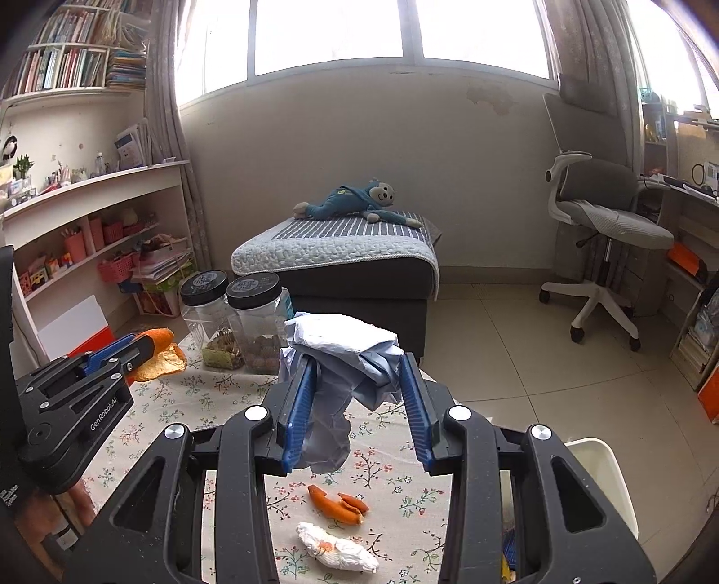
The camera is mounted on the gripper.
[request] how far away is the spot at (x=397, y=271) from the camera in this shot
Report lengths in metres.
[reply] 0.658 m
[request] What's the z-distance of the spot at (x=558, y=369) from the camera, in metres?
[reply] 0.721 m
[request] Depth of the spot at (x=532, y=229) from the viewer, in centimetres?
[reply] 116.1 cm
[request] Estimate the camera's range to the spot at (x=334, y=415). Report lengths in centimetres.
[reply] 11.9 cm
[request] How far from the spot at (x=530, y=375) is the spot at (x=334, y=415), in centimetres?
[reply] 83.8 cm
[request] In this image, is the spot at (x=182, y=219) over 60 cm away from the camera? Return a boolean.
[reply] True
